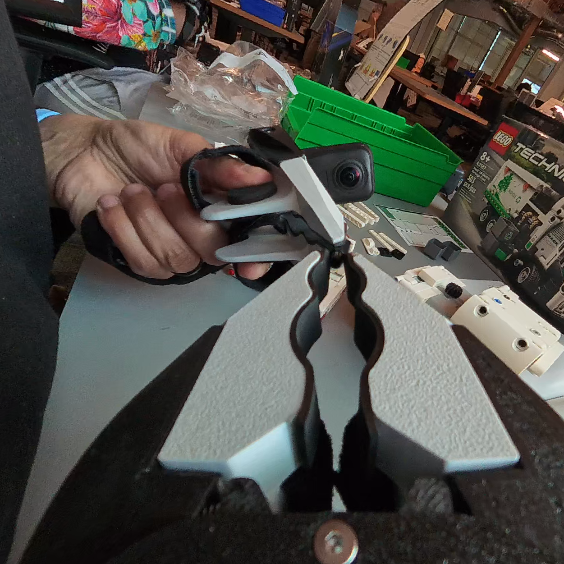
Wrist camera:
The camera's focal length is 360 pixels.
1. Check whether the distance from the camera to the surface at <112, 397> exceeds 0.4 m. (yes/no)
no
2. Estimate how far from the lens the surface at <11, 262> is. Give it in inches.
roughly 7.6 in
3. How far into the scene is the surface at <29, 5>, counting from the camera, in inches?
roughly 20.5 in
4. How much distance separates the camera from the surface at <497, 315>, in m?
roughly 0.220 m
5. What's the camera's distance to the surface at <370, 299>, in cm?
roughly 10.3 cm
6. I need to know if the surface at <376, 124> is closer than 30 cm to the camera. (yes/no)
no
